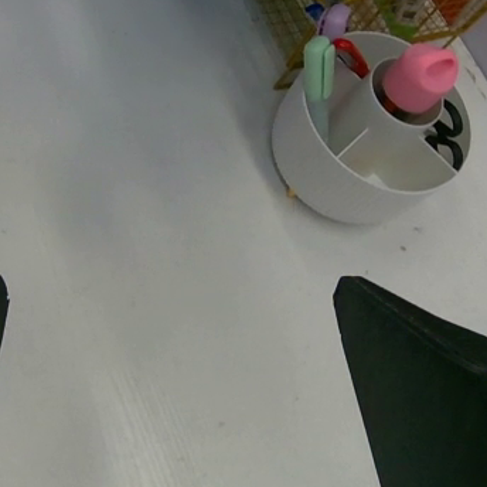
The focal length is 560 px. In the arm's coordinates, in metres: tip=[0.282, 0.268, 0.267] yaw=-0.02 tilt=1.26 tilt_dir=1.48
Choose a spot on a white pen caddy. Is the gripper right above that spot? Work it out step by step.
White pen caddy: pixel (378, 167)
Going straight down, the gripper lands at: (89, 390)
Offset right in the picture ≈ 0.215 m
Offset up in the picture ≈ 0.166 m
Picture right, in the arm's axes = (cos(yaw), sin(yaw)) = (cos(-0.02), sin(-0.02)) = (1.000, -0.020)
Picture up, in the arm's axes = (-sin(yaw), cos(yaw)) = (0.020, 1.000)
Move = offset right * picture right + offset up * picture up = 0.215 * (1.000, -0.020) + 0.166 * (0.020, 1.000) = (0.218, 0.162) m
Goal = tip + move = (0.282, 0.268) + (0.218, 0.162) = (0.500, 0.430) m
Distance to move = sqrt(0.218^2 + 0.162^2) = 0.272 m
Lined up (within 0.02 m)? 0.272 >= 0.02, so no
